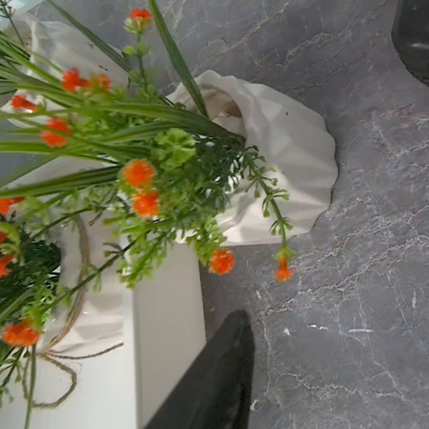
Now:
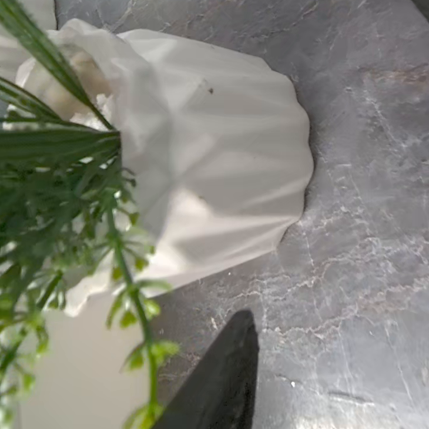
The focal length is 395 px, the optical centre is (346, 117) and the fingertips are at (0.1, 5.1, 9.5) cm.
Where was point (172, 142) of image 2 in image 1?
[270, 138]
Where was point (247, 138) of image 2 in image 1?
[305, 142]
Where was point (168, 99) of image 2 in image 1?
[266, 115]
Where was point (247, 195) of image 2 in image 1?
[304, 178]
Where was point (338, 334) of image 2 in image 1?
[355, 286]
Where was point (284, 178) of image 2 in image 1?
[323, 174]
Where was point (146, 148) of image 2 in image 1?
[261, 138]
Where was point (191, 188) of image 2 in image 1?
[278, 166]
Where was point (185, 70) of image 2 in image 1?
[271, 101]
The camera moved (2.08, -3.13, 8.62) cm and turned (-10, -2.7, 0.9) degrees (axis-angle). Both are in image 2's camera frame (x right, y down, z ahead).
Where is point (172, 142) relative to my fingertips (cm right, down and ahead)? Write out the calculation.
Match in image 1: (270, 138)
Lens distortion: small
Corrected for the turn = (270, 138) rotated by (10, 2.7, -0.9) degrees = (289, 70)
Disparity in x = 289 - 172 = 117 px
Pixels from centre = 289 - 346 = -57 px
Depth = (focal length · move right - pixels from centre · move ahead) / disparity = (395 · 2.08 - (-57) · 8.62) / 117 = (821.6 - (-491.34)) / 117 = 1312.94 / 117 = 11.2 cm
Right of the camera = (x - centre x) · depth / focal length = (172 - 346) · 11.2 / 395 = -4.9 cm
Down from the camera = (y - centre y) · depth / focal length = (142 - 117) · 11.2 / 395 = 0.7 cm
Offset = (right, down, depth) - fingertips = (-4.9, 0.7, 11.2) - (0.1, 5.1, 9.5) = (-5.0, -4.4, 1.7) cm
Is that point where the fingertips would close? no
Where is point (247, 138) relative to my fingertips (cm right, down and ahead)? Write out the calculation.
Match in image 1: (305, 142)
Lens distortion: small
Corrected for the turn = (305, 142) rotated by (10, 2.7, -0.9) degrees = (324, 73)
Disparity in x = 324 - 247 = 77 px
Pixels from centre = 324 - 346 = -22 px
Depth = (focal length · move right - pixels from centre · move ahead) / disparity = (395 · 2.08 - (-22) · 8.62) / 77 = (821.6 - (-189.64)) / 77 = 1011.24 / 77 = 13.1 cm
Right of the camera = (x - centre x) · depth / focal length = (247 - 346) · 13.1 / 395 = -3.3 cm
Down from the camera = (y - centre y) · depth / focal length = (138 - 117) · 13.1 / 395 = 0.7 cm
Offset = (right, down, depth) - fingertips = (-3.3, 0.7, 13.1) - (0.1, 5.1, 9.5) = (-3.4, -4.4, 3.6) cm
Is that point where the fingertips would close? no
